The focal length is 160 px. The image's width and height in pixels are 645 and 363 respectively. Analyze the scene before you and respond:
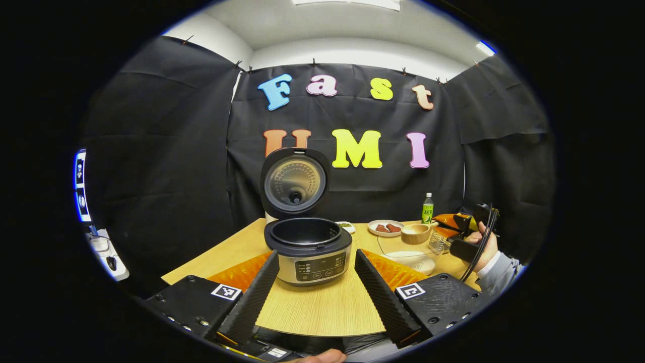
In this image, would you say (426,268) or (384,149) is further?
(384,149)

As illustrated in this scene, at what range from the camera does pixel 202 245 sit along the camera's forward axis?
76.1 cm

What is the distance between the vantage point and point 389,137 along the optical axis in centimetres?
97.8

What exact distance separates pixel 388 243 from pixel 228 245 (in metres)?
0.665

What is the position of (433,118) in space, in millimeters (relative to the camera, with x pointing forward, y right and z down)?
(883, 829, -550)

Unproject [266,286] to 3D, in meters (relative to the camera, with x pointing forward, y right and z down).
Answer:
(0.094, -0.042, 0.088)

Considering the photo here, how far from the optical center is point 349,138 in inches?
40.06

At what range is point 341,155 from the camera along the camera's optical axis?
1.025 meters

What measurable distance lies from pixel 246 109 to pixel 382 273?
1336 millimetres

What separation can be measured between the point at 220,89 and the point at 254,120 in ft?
1.431

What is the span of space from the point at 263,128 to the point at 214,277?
1153 mm

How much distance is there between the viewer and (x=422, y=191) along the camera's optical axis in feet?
3.010

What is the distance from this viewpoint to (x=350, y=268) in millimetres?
428

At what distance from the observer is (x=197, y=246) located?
2.388ft

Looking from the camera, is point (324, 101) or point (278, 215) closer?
point (278, 215)

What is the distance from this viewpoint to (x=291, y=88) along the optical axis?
3.400 ft

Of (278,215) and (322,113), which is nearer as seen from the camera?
(278,215)
